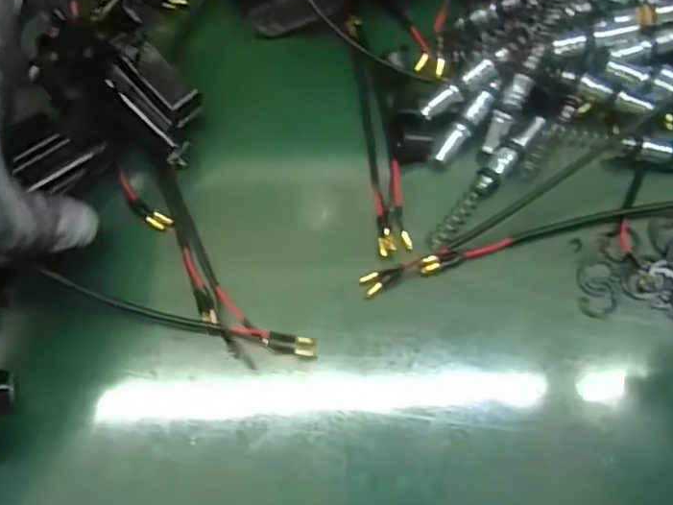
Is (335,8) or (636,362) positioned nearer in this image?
(636,362)

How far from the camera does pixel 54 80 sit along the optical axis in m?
0.332

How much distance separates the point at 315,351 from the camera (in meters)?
0.313

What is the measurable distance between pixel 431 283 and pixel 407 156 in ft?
0.216

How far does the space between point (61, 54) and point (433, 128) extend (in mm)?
184

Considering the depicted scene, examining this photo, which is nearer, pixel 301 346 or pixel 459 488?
pixel 301 346

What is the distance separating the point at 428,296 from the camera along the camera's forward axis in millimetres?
323

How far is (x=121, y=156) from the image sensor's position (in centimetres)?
35.1

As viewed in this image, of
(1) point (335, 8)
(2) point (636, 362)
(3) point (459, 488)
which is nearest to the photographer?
(2) point (636, 362)

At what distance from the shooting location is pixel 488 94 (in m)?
0.327

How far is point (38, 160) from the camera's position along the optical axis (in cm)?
32.5

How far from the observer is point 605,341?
30.8 cm

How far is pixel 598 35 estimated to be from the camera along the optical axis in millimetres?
319

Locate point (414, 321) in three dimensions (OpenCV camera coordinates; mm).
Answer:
(38, 33, 319)

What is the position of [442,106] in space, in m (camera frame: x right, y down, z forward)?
(0.053, -0.072, 0.329)

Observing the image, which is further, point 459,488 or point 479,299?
point 459,488

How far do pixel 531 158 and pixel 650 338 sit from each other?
104 mm

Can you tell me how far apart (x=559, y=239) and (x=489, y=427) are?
0.825ft

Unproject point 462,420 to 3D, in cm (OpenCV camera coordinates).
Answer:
(10.5, 13.9, 53.9)

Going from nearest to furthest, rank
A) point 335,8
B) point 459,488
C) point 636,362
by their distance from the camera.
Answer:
point 636,362 < point 335,8 < point 459,488

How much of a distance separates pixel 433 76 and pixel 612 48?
0.087m

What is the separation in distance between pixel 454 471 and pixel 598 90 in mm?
336

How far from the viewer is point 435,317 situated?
1.048 feet
